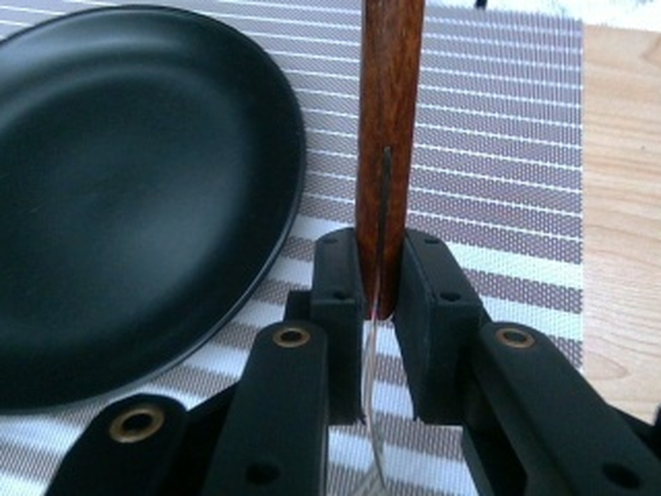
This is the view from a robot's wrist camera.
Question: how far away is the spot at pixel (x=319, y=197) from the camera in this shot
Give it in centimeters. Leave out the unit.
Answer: 22.0

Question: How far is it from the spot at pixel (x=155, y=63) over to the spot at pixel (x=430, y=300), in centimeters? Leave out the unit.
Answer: 23.0

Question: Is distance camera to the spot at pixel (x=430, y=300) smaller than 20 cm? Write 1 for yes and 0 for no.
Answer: 1

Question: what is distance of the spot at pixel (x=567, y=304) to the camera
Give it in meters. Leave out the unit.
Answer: 0.189

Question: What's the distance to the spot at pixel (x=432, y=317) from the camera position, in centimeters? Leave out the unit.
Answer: 7.6

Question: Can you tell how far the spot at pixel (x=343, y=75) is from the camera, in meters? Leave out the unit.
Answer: 0.249

